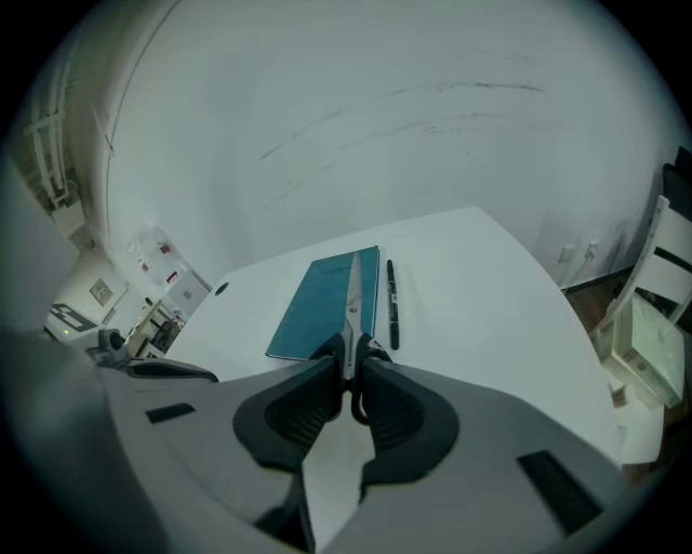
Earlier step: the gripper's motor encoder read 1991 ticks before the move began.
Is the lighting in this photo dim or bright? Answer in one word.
Dim
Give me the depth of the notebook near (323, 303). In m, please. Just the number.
0.242
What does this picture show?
A fisheye view shows a gripper holding a pair of scissors over a white table with a teal notebook and a black pen on it, in front of a scuffed white wall.
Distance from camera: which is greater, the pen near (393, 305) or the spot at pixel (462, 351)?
pen near (393, 305)
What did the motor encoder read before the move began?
The motor encoder read 1991 ticks.
